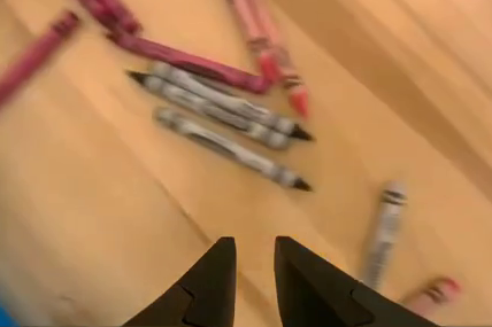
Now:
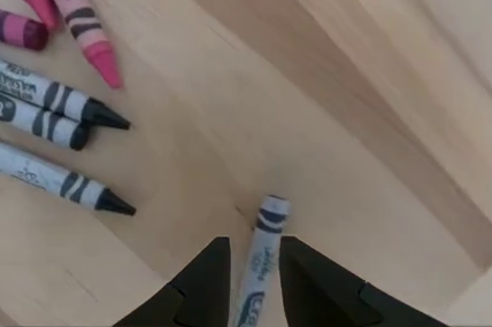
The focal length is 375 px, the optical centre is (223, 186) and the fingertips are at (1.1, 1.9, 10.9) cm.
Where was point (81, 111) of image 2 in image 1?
[289, 129]
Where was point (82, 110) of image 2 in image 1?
[290, 128]
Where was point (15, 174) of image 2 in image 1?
[247, 163]
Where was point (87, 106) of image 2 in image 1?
[292, 126]
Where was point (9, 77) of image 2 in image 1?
[253, 108]
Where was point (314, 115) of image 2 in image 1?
[417, 137]
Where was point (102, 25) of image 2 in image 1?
[303, 83]
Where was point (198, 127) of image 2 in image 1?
[350, 141]
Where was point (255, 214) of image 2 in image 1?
[381, 194]
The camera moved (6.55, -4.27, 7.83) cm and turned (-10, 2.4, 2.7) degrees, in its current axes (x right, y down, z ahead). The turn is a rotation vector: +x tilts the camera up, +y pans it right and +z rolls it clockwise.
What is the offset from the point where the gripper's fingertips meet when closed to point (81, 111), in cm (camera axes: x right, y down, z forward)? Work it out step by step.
Match in image 1: (289, 129)
Lens distortion: small
With the camera's turn undone = (289, 129) rotated by (10, -2.4, -2.7) degrees = (271, 57)
Disparity in x = 271 - 81 = 190 px
Pixels from centre = 271 - 223 = 48 px
Depth = (focal length × move right - pixels from centre × move ahead) / disparity = (375 × 6.55 - 48 × 7.83) / 190 = (2456.25 - 375.84) / 190 = 2080.41 / 190 = 10.9 cm
Right of the camera = (x - centre x) × depth / focal length = (81 - 223) × 10.9 / 375 = -4.1 cm
Down from the camera = (y - centre y) × depth / focal length = (111 - 186) × 10.9 / 375 = -2.2 cm
From the fingertips = (right, down, depth) - fingertips = (-4.1, -2.2, 10.9) - (1.1, 1.9, 10.9) = (-5.2, -4.1, 0.0) cm
Between the fingers? no
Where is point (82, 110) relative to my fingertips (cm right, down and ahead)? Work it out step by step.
Match in image 1: (290, 128)
Lens distortion: small
With the camera's turn undone = (290, 128) rotated by (10, -2.4, -2.7) degrees = (272, 56)
Disparity in x = 272 - 82 = 190 px
Pixels from centre = 272 - 223 = 49 px
Depth = (focal length × move right - pixels from centre × move ahead) / disparity = (375 × 6.55 - 49 × 7.83) / 190 = (2456.25 - 383.67) / 190 = 2072.58 / 190 = 10.9 cm
Right of the camera = (x - centre x) × depth / focal length = (82 - 223) × 10.9 / 375 = -4.1 cm
Down from the camera = (y - centre y) × depth / focal length = (110 - 186) × 10.9 / 375 = -2.2 cm
From the fingertips = (right, down, depth) - fingertips = (-4.1, -2.2, 10.9) - (1.1, 1.9, 10.9) = (-5.2, -4.1, 0.0) cm
Between the fingers? no
